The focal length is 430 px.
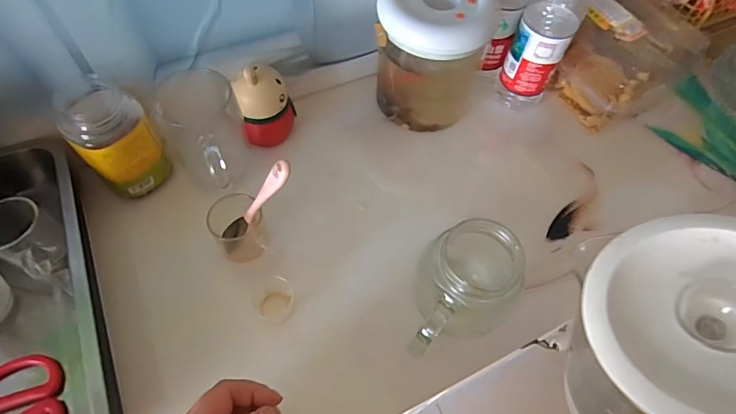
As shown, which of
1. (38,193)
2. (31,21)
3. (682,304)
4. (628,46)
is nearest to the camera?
(682,304)

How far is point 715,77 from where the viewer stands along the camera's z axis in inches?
24.23

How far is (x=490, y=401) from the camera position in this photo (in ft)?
3.885

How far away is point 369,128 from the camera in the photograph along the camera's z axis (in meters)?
0.636

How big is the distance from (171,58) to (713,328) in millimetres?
506

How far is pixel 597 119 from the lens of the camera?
574 millimetres

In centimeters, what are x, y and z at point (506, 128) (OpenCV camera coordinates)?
(20.0, -11.4, 63.0)

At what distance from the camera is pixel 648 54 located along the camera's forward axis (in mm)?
574

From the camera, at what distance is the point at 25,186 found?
470mm

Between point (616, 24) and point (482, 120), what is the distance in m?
0.200

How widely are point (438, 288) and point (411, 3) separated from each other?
300mm

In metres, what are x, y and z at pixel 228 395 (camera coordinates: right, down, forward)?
(-0.100, 0.136, 0.313)

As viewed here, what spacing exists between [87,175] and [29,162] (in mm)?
54

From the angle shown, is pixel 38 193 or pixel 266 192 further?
pixel 38 193

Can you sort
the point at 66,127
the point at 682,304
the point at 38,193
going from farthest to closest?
the point at 38,193
the point at 66,127
the point at 682,304

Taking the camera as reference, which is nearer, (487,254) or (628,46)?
(487,254)

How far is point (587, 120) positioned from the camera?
0.582 meters

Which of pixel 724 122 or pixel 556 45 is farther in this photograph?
pixel 724 122

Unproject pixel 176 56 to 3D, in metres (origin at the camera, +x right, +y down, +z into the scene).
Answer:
(-0.203, -0.160, 0.461)

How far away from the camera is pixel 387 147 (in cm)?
65.8

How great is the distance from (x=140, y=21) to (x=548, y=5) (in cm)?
41.9

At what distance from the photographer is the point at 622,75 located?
0.584 m

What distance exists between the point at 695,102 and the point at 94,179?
0.823 meters
